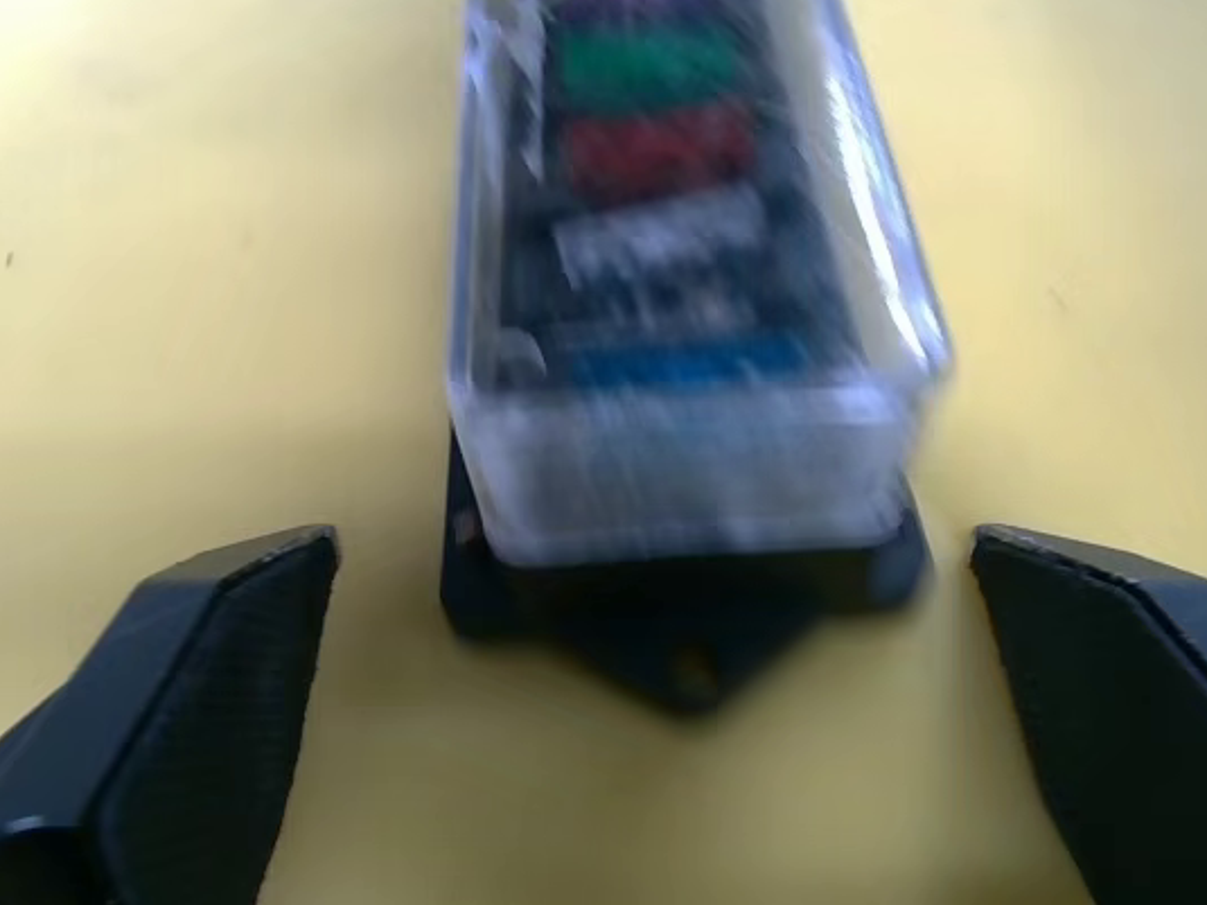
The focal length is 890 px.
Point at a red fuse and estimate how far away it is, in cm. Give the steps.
Pixel: (621, 161)
Endpoints: (565, 164), (751, 142)
Size in the image = sqrt((751 - 565)^2 + (164 - 142)^2) = 187 px
Actual size ≈ 1.9 cm
Distance from the camera = focal length * actual size / size in the image = 890 * 1.9 / 187 = 9.0 cm
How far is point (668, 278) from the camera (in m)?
0.08
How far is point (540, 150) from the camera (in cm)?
9.0
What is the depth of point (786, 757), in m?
0.09
